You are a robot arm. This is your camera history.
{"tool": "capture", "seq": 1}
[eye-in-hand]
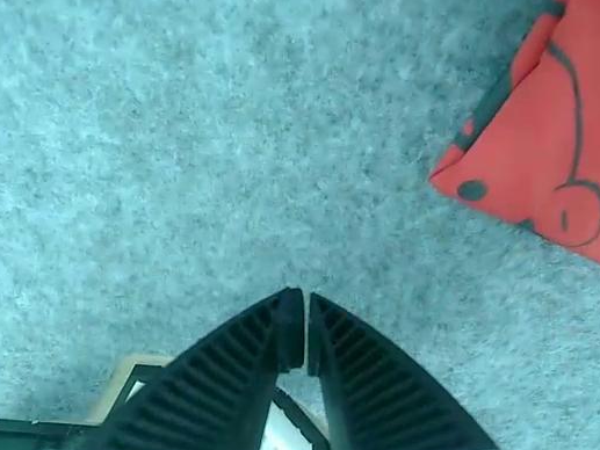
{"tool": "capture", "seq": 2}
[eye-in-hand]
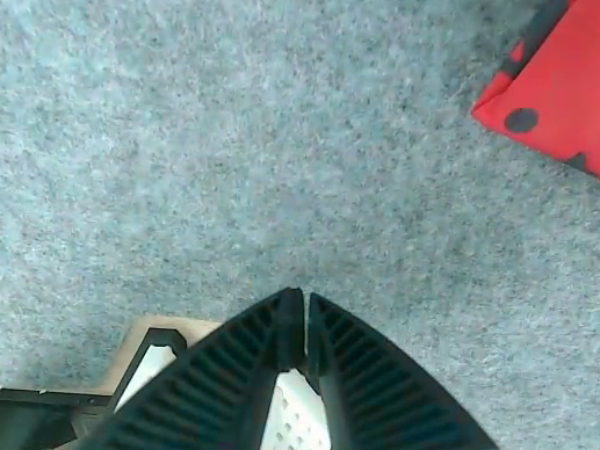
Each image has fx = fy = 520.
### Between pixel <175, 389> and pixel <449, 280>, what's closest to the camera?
It looks like pixel <175, 389> is nearer.

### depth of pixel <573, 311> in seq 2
Roughly 21 centimeters.

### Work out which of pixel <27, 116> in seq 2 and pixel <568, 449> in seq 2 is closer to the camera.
Closer: pixel <27, 116> in seq 2

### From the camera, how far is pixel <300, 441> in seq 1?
I'd estimate 26 centimeters.

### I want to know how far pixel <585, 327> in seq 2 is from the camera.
It's roughly 21 centimeters from the lens.

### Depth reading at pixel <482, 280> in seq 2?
Maybe 21 centimeters.

